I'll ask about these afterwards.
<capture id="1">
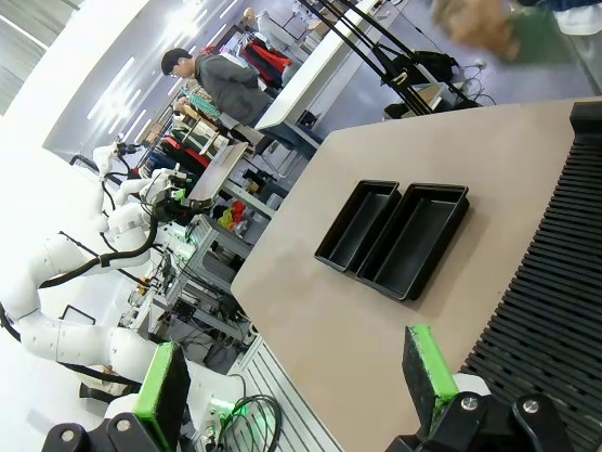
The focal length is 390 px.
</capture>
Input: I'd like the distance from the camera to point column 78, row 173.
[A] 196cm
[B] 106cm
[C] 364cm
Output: C
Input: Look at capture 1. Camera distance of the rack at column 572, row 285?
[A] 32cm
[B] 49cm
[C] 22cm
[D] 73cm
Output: A
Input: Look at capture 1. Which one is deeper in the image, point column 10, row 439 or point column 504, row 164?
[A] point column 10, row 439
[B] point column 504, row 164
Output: A
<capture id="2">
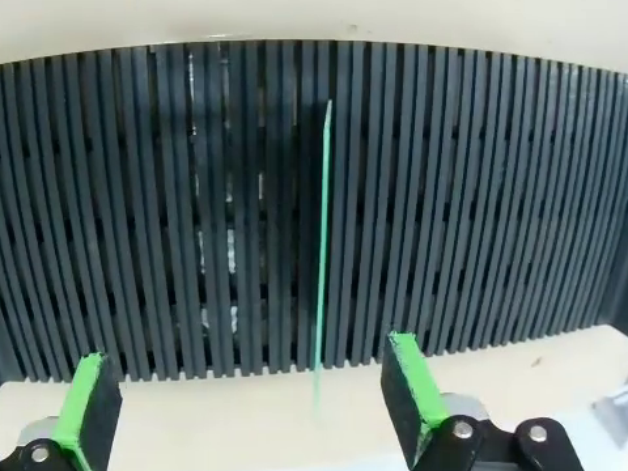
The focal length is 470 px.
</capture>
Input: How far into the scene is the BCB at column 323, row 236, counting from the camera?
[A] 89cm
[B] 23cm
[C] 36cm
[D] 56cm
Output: B
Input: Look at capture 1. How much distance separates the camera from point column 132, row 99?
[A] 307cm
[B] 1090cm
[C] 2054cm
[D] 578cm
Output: D
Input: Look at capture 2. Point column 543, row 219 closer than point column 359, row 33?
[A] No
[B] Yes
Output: A
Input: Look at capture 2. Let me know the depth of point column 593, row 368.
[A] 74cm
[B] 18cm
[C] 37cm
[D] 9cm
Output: C
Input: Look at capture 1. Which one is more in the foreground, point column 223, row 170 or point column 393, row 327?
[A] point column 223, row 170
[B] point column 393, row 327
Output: B
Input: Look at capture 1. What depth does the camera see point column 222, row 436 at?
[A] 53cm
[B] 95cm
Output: B
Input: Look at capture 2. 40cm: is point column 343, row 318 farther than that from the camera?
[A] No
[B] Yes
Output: A
